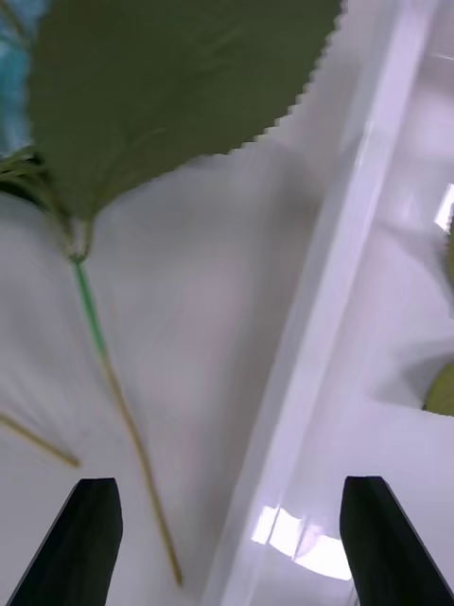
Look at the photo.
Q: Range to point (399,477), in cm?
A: 18.2
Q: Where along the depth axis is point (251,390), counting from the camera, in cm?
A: 18.5
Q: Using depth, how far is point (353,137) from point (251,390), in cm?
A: 13.0
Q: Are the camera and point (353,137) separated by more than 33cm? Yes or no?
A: no
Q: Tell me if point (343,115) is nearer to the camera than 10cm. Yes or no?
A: no
